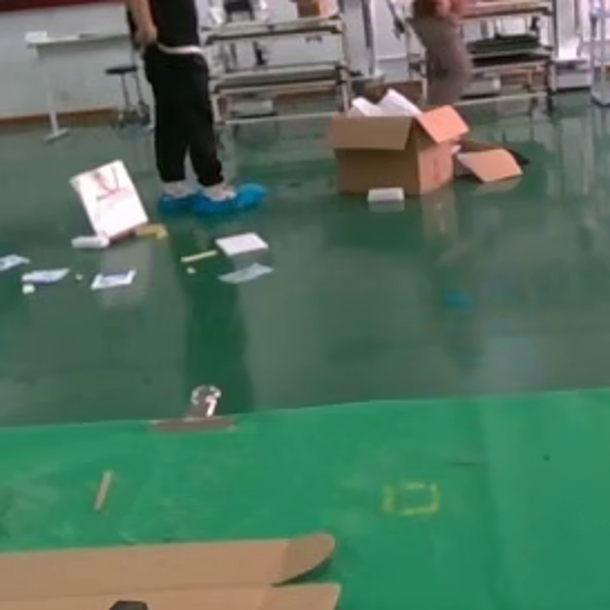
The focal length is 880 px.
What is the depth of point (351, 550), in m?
0.574
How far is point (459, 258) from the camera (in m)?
3.713
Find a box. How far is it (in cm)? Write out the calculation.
Pixel: (383, 153)
Opposite edges: (335, 158), (453, 150)
Apparent size = √((453 - 335)² + (158 - 150)²) = 118 px
Actual size ≈ 60.8 cm
Depth = focal length · actual size / apparent size = 880 · 60.8 / 118 = 453.4 cm
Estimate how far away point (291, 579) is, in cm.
54.8
